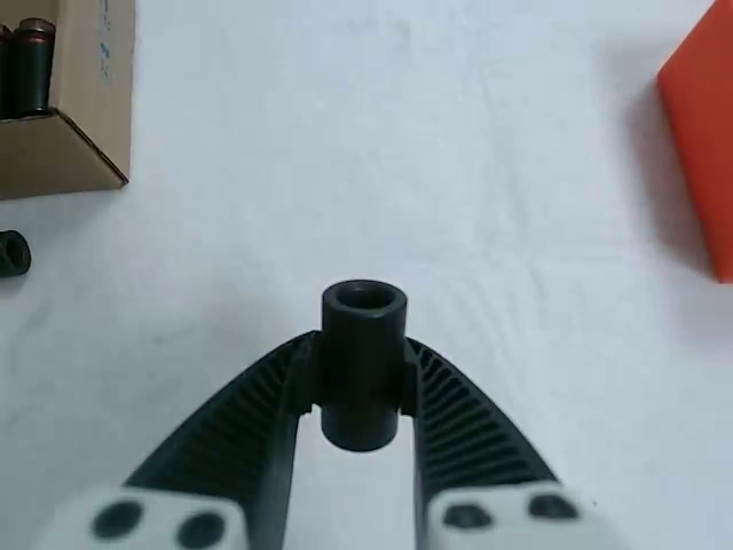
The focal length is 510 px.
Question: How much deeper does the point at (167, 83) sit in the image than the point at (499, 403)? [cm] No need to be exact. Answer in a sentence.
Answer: The point at (167, 83) sits deeper in the scene than the point at (499, 403), by 4 centimeters.

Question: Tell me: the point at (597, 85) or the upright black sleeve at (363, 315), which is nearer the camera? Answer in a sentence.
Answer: Of the upright black sleeve at (363, 315) and the point at (597, 85), the one nearer the lens is the upright black sleeve at (363, 315).

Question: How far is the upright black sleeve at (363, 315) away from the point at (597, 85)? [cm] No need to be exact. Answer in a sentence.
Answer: Taking depth into account, the upright black sleeve at (363, 315) and the point at (597, 85) are 18 centimeters apart.

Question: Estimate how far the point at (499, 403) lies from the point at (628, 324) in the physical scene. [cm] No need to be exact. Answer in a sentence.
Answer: The 3D distance between the point at (628, 324) and the point at (499, 403) comes to 6 centimeters.

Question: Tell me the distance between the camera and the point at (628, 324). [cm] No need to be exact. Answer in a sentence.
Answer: The depth of the point at (628, 324) is 20 centimeters.

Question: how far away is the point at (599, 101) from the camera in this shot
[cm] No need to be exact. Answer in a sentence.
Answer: From the look of it, the point at (599, 101) is 23 centimeters from the camera.

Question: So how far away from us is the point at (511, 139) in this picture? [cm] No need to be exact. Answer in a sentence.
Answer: Seen from the camera, the point at (511, 139) lies at a depth of 22 centimeters.

